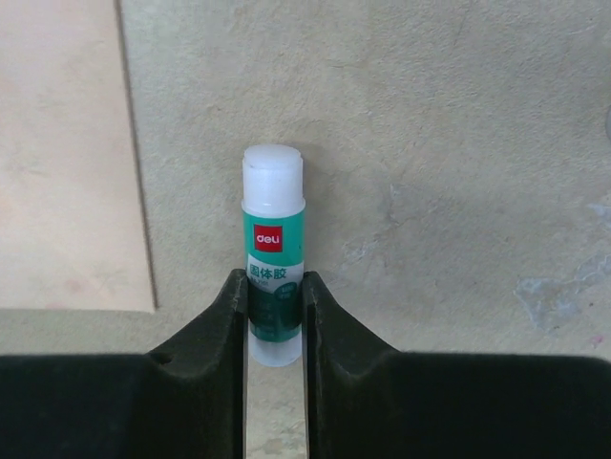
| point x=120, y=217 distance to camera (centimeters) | 14.7 |
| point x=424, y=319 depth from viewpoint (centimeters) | 17.1 |
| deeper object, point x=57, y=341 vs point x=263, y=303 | point x=57, y=341 |
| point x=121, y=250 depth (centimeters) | 15.2 |
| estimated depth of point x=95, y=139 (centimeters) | 13.5 |
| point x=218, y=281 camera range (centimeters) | 16.0 |
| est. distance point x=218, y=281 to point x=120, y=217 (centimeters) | 4.3 |
